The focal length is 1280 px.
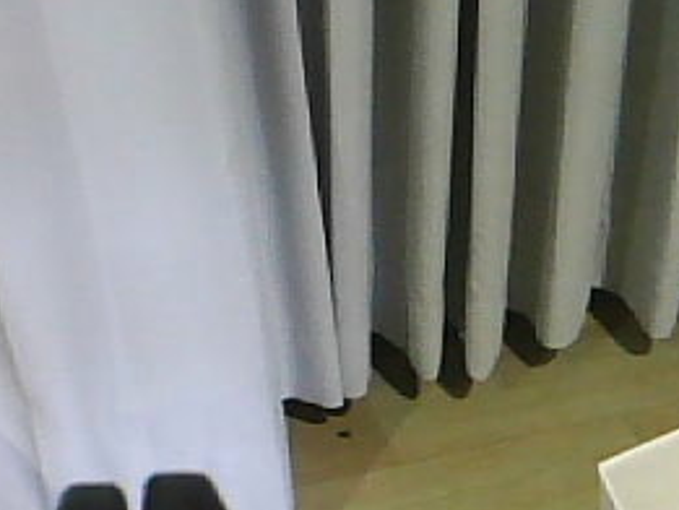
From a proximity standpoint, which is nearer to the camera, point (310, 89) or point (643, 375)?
point (310, 89)

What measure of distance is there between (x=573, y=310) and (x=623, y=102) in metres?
0.240

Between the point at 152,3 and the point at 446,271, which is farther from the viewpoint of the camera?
the point at 446,271

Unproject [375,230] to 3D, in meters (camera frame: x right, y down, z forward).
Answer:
(0.039, -0.027, 1.418)

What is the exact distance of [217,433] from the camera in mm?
1217

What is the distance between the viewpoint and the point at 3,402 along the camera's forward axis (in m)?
1.097

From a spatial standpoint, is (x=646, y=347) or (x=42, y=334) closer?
(x=42, y=334)

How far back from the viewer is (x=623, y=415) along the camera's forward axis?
4.899 feet

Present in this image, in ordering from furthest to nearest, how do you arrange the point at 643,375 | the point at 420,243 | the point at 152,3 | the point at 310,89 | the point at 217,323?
the point at 643,375
the point at 420,243
the point at 310,89
the point at 217,323
the point at 152,3

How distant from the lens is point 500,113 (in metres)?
1.299

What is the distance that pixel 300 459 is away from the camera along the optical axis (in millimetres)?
1448

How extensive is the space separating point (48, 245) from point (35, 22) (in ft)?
0.618

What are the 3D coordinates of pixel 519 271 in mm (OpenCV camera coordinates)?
(200, 19, 1514)

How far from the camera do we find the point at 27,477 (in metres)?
1.129

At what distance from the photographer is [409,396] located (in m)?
1.522

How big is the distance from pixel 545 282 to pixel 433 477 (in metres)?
0.251

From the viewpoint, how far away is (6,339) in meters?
1.064

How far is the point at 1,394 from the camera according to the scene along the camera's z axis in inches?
43.04

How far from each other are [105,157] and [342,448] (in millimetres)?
536

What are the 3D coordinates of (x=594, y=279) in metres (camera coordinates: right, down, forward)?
(0.292, 0.029, 1.577)

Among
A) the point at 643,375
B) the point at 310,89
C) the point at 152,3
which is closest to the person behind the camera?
the point at 152,3

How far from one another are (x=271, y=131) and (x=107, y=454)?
0.343 meters

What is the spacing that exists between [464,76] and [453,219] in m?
0.176
